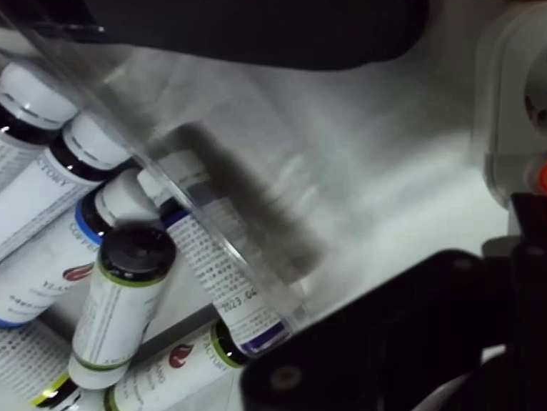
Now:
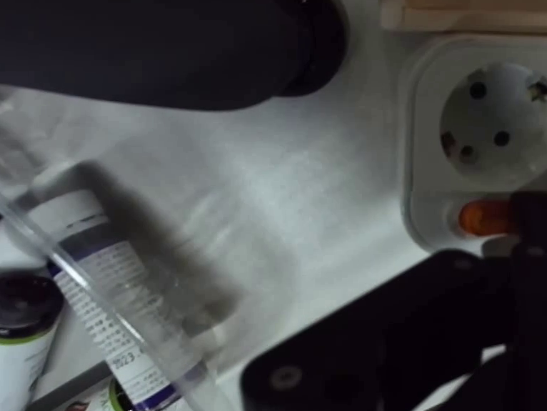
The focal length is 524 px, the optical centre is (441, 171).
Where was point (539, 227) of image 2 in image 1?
on the gripper
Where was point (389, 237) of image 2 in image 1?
[468, 195]
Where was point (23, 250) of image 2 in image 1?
[139, 204]
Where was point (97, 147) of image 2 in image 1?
[198, 110]
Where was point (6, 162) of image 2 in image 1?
[123, 123]
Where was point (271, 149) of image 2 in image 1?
[355, 113]
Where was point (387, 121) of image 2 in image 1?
[463, 85]
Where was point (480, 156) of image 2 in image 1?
out of view
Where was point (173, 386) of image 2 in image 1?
[275, 327]
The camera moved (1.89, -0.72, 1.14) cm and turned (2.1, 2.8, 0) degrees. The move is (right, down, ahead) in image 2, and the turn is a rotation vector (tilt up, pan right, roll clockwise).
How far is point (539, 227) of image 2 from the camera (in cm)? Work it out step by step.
Same point in image 1: it moves with the camera, so can't triangulate
Estimated depth ≈ 14.3 cm
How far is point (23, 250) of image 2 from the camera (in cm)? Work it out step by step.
Same point in image 1: (139, 204)
Lens distortion: small
Without the rotation = (139, 204) rotated by (-2.1, -2.8, 0) degrees = (103, 225)
Shift in x = 103 - 23 = 80 px
Pixels from centre = 103 - 441 = -338 px
Depth = (focal length × move right - pixels from centre × move ahead) / shift = (524 × 1.89 - (-338) × 1.14) / 80 = (990.36 - (-385.32)) / 80 = 1375.68 / 80 = 17.2 cm
